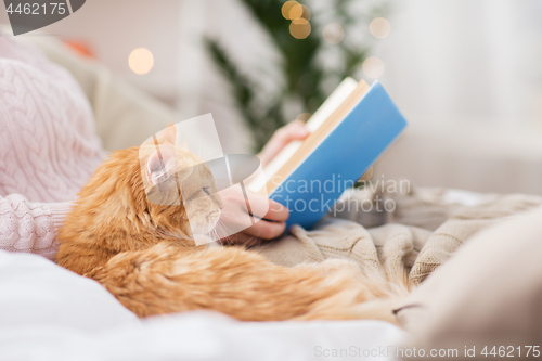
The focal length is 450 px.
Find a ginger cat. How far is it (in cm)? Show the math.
Position in the image: (186, 269)
Edges: (76, 207), (391, 321)
Apparent size = sqrt((391 - 76)^2 + (321 - 207)^2) = 335 px
Real size ≈ 35.3 cm
Distance = focal length * real size / apparent size = 450 * 35.3 / 335 = 47.4 cm
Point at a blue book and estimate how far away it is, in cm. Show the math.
Position in the image: (332, 151)
Edges: (283, 204), (387, 93)
Apparent size = sqrt((387 - 283)^2 + (204 - 93)^2) = 152 px
Real size ≈ 22.6 cm
Distance = focal length * real size / apparent size = 450 * 22.6 / 152 = 66.9 cm
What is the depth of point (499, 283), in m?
0.343
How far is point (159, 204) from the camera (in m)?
0.525
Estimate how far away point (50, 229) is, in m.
0.550
